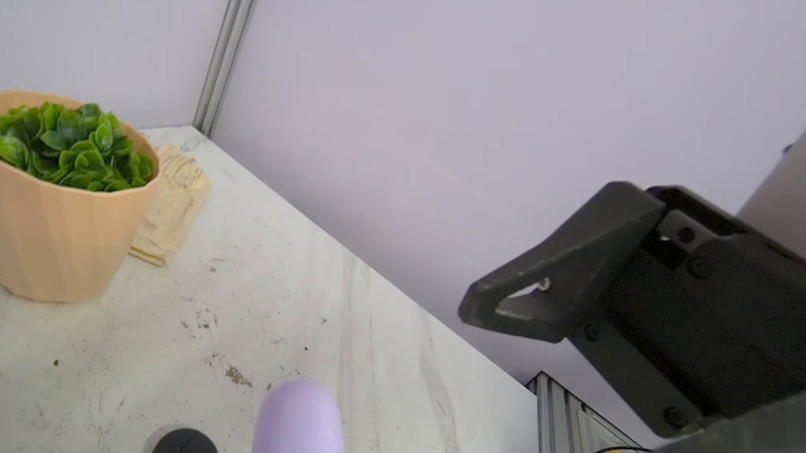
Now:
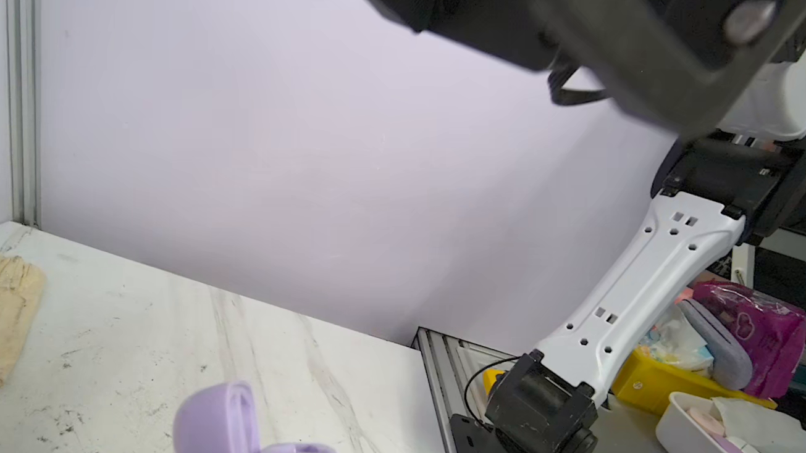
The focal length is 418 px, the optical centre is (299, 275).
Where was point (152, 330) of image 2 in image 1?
[287, 267]
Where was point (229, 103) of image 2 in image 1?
[426, 75]
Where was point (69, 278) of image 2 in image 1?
[229, 193]
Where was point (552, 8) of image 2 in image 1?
moved
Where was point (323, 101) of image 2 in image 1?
[529, 100]
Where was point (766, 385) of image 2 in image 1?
out of view
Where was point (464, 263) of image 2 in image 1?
hidden
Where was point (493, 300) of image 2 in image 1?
hidden
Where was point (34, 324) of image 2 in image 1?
[195, 223]
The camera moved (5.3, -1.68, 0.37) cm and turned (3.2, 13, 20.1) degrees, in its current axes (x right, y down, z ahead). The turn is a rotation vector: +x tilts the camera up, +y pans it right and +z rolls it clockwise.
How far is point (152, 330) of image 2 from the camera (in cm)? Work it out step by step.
Same point in image 1: (287, 267)
Lens distortion: small
With the camera's turn undone = (287, 267) rotated by (-3.2, -13, -20.1) degrees = (194, 312)
Disparity in x = 194 - 152 = 42 px
Pixels from centre = 194 - 299 = -105 px
Depth = (focal length * move right - pixels from centre * move ahead) / disparity = (418 * 5.3 - (-105) * 0.37) / 42 = (2215.4 - (-38.85)) / 42 = 2254.25 / 42 = 53.7 cm
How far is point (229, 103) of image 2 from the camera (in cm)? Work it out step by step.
Same point in image 1: (426, 75)
Lens distortion: small, but non-square pixels can throw off triangulation
Estimated depth ~ 64.1 cm
